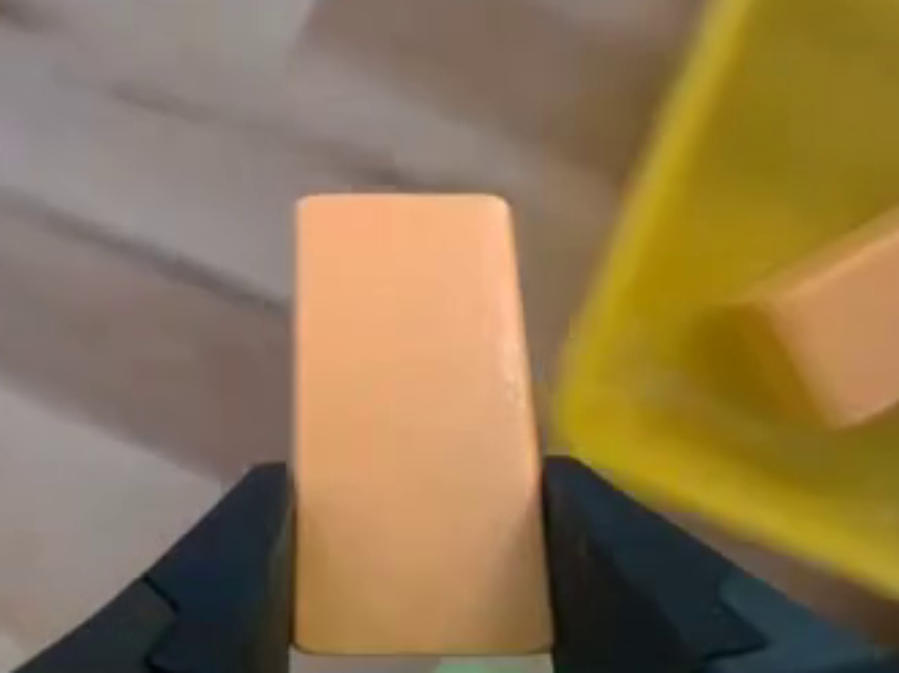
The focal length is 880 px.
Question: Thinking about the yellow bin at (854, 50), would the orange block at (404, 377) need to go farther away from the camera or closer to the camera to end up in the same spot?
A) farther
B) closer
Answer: A

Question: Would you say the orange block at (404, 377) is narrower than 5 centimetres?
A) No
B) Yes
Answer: B

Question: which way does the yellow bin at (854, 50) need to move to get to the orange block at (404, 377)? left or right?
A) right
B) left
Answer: B

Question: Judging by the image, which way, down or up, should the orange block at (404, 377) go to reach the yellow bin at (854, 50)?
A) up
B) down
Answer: A

